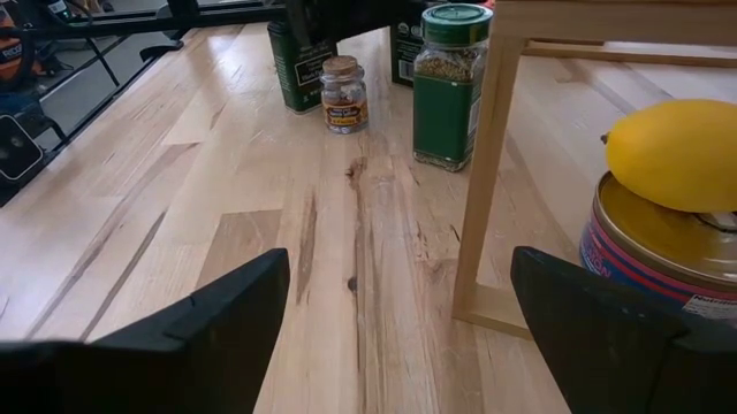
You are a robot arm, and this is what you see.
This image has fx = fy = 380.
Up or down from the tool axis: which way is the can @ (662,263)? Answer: Down.
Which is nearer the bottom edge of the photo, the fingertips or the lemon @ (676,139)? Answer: The fingertips.
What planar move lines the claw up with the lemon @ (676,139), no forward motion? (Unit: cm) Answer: 12.6 cm right; 2.6 cm up.
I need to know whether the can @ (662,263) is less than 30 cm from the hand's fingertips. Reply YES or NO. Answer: YES.
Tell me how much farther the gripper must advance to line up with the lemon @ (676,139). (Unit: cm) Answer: 6.7 cm.
